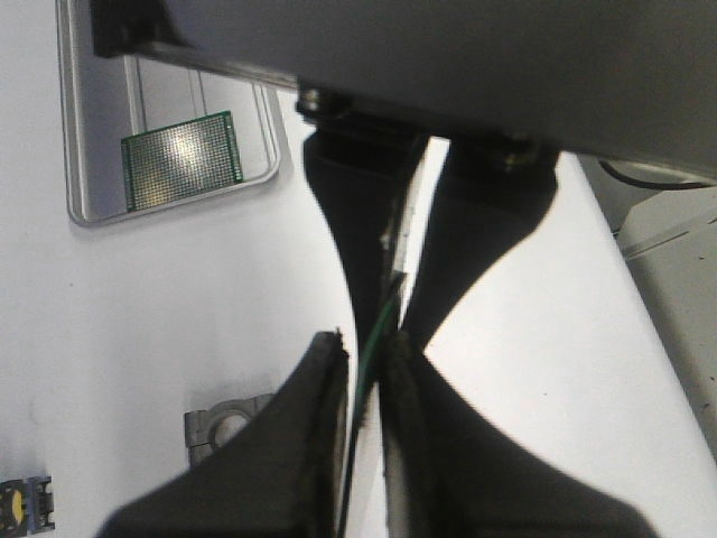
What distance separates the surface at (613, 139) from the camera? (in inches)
2.5 inches from the camera.
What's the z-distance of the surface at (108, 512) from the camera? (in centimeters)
30.3 centimeters or so.
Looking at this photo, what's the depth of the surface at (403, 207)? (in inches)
I'd say 4.7 inches.
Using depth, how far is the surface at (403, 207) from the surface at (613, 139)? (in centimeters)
I'd say 5.9 centimeters.
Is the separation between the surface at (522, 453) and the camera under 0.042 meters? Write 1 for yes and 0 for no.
0
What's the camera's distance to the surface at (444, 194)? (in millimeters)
Its depth is about 122 millimeters.
